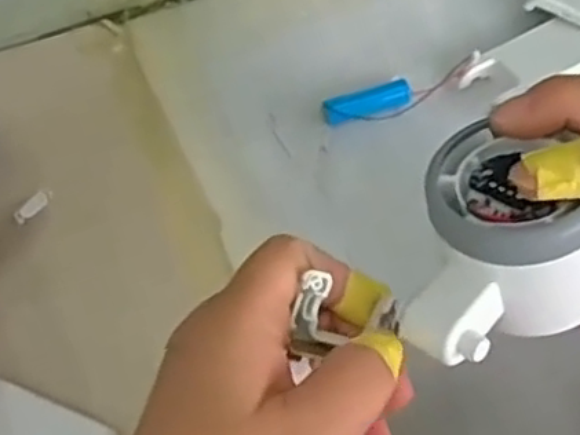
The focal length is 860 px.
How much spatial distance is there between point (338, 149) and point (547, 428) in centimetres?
18.2

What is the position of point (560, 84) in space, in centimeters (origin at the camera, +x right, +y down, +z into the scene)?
(8.5, -4.2, 26.7)

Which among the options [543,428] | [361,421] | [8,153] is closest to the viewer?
[361,421]

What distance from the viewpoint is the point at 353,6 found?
1.663 ft

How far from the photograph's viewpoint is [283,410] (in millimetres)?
241

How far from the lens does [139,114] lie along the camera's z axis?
1.556 ft

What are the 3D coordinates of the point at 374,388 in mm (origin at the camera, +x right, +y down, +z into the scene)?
(25, 50, 254)

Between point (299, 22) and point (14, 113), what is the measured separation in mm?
170

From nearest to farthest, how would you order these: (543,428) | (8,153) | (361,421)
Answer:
(361,421) → (543,428) → (8,153)

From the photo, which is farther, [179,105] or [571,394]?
[179,105]

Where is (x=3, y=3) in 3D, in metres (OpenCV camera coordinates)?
(-0.167, -0.125, 0.497)

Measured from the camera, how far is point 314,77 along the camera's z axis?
491 mm

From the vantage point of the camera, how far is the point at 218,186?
18.14 inches

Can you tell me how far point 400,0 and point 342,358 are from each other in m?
0.310

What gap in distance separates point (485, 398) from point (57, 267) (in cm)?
22.8

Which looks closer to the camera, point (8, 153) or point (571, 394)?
point (571, 394)

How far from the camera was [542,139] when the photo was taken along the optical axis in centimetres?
27.9

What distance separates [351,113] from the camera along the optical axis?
474 mm

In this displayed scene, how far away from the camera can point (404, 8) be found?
507mm

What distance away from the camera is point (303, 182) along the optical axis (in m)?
0.468

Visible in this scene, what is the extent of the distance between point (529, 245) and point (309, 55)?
267 millimetres

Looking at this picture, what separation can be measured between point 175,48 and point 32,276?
14.9 centimetres

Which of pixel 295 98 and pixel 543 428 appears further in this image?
pixel 295 98
